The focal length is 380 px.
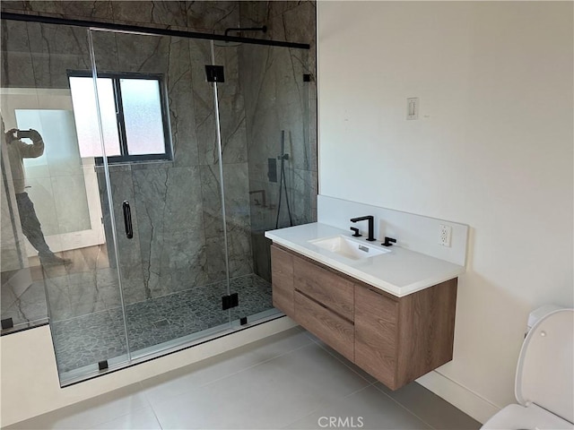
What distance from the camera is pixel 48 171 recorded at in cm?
281

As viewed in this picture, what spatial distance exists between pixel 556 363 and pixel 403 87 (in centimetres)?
146

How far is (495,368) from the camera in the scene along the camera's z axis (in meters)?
1.84

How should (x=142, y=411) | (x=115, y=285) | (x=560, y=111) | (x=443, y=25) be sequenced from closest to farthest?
(x=560, y=111) < (x=443, y=25) < (x=142, y=411) < (x=115, y=285)

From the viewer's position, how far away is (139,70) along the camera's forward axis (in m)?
3.05

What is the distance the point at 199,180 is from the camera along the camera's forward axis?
11.4ft

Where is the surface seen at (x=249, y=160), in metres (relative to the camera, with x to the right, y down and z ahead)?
(-0.35, -0.51, 3.53)

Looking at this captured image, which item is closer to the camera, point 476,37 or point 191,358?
point 476,37

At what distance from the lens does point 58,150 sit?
280 centimetres

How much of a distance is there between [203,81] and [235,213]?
46.4 inches

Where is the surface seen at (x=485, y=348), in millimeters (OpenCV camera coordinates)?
(984, 660, 1873)

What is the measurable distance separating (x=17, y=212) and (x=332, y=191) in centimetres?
229

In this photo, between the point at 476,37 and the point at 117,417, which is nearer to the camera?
the point at 476,37

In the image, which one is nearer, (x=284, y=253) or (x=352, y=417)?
(x=352, y=417)

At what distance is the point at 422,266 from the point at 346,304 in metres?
0.44

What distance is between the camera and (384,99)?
219 cm

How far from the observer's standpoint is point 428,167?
2.01 m

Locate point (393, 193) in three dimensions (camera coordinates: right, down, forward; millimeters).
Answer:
(627, -130, 2229)

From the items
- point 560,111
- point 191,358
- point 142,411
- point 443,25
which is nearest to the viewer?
point 560,111

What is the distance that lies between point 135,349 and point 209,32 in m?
2.66

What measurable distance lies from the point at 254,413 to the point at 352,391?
1.94 ft

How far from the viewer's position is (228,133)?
11.3 feet

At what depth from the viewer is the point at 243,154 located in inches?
139
